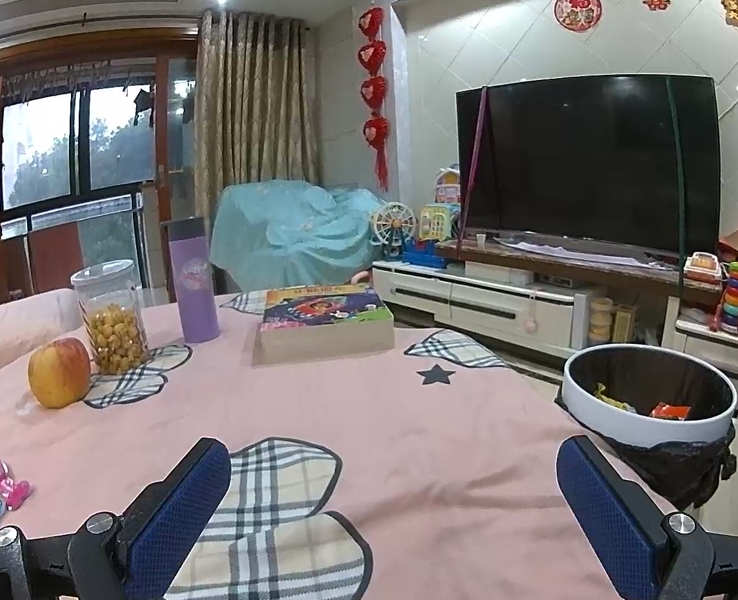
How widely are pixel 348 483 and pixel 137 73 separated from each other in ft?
12.722

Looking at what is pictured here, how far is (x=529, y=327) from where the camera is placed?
1.491 m

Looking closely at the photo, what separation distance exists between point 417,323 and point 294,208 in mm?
1007

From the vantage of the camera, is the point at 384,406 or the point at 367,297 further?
the point at 367,297

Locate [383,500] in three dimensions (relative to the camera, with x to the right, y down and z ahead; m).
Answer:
(0.009, 0.139, 0.252)

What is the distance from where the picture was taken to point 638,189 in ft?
3.891

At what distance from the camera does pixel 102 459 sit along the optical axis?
287 mm

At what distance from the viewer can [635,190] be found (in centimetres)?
119.7

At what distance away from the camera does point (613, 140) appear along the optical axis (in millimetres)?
1218

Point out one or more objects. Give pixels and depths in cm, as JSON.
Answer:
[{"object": "book", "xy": [324, 320], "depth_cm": 52.3}, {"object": "apple", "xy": [59, 371], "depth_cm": 36.1}, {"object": "snack jar", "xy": [108, 317], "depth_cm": 47.1}, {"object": "pink-covered table", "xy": [383, 429], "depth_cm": 34.4}, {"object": "purple bottle", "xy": [193, 280], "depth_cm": 56.4}]

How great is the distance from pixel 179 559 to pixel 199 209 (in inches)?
107.77

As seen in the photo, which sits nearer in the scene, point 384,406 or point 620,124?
point 384,406

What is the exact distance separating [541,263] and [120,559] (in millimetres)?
1570

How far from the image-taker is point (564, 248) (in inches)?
59.56

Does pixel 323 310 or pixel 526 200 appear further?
pixel 526 200

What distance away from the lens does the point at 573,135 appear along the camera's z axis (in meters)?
1.349

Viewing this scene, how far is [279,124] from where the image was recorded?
273.5cm

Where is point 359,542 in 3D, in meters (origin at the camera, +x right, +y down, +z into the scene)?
(-0.008, 0.150, 0.215)
